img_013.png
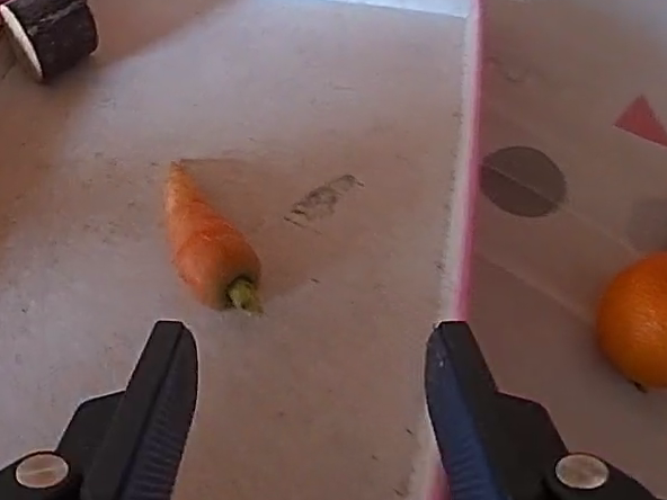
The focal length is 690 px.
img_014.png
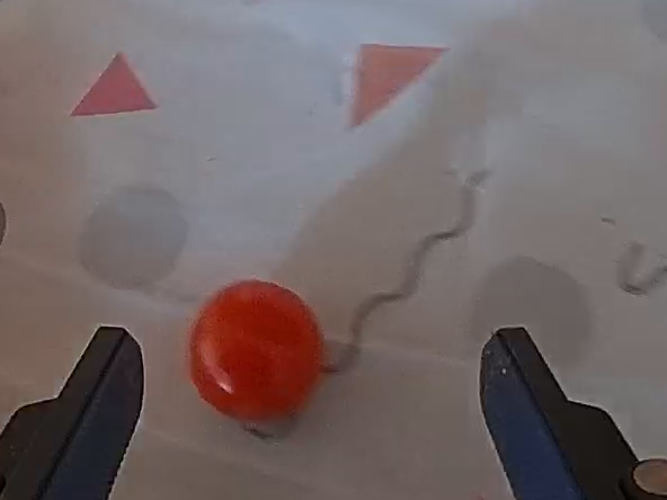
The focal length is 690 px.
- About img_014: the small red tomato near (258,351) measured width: 29mm
